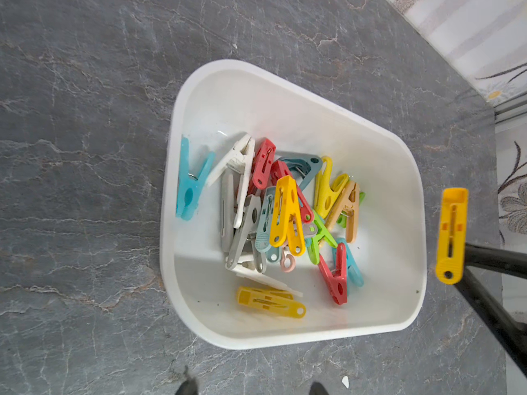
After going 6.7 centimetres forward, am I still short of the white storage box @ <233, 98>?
yes
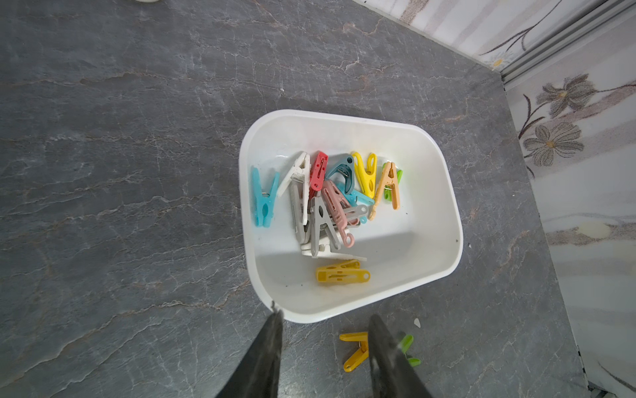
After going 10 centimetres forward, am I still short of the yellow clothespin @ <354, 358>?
no
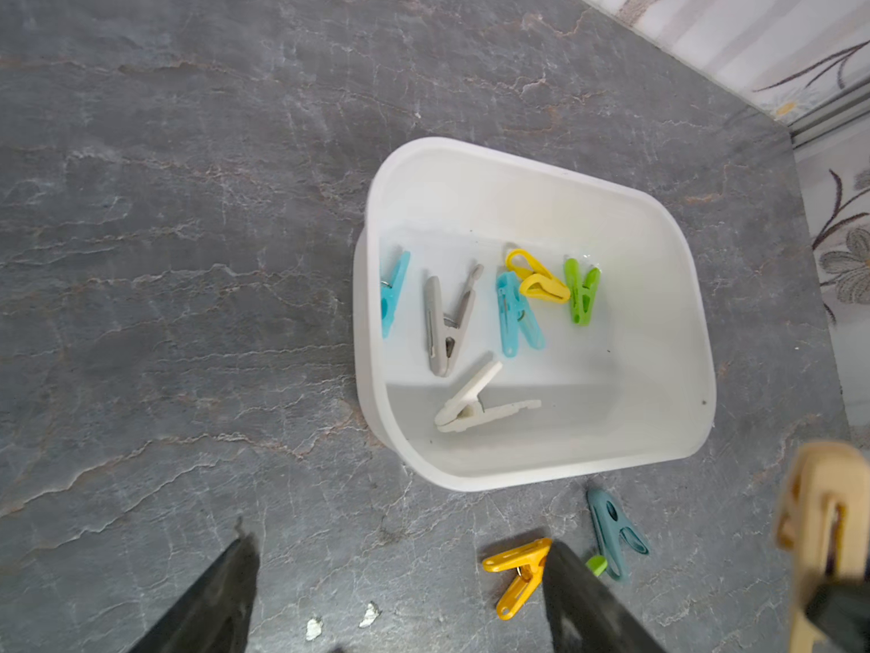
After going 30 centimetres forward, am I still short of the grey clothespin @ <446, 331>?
no
